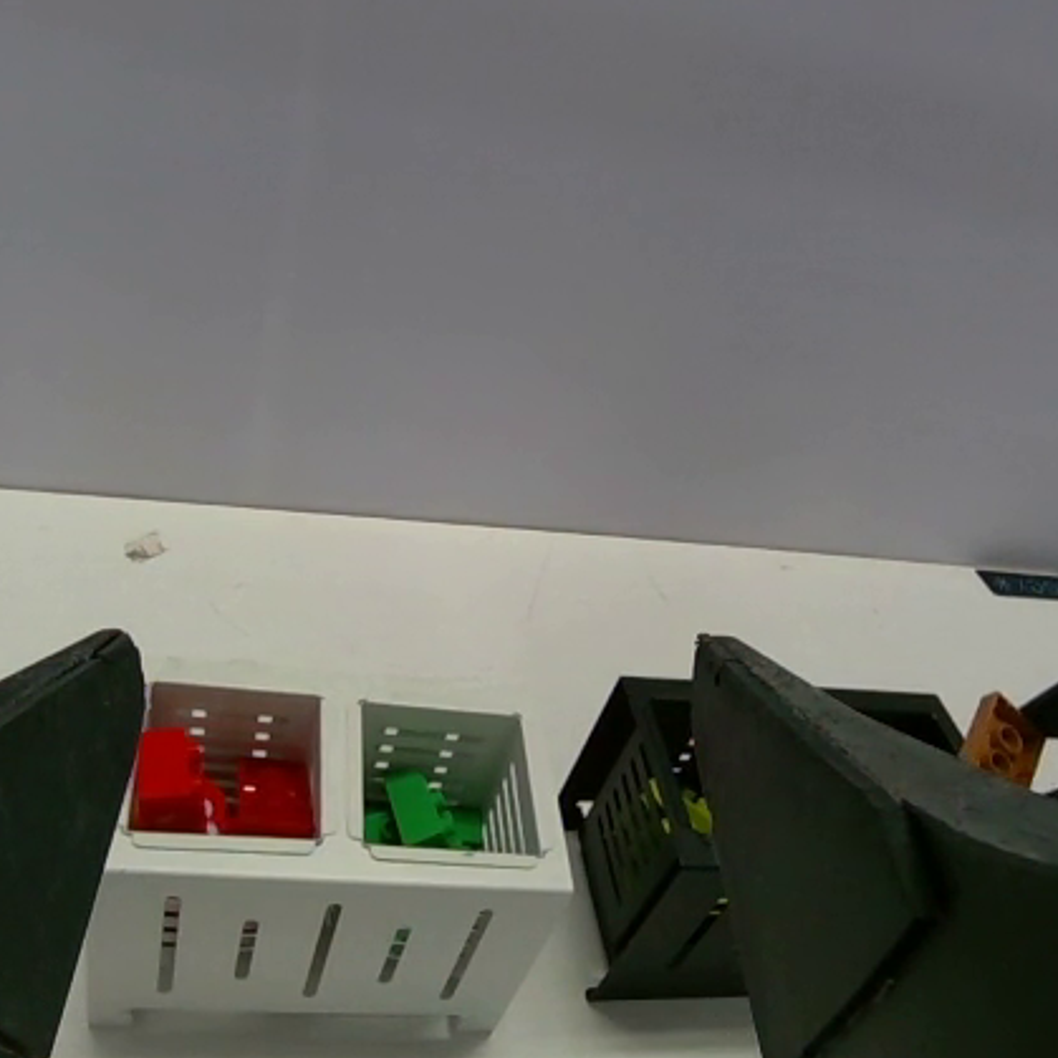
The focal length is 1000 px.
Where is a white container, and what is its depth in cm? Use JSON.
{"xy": [329, 925], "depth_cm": 39.8}
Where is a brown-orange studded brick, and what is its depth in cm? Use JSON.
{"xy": [1003, 743], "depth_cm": 44.7}
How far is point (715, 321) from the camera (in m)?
0.680
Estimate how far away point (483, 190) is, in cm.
59.5
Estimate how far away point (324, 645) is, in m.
0.641
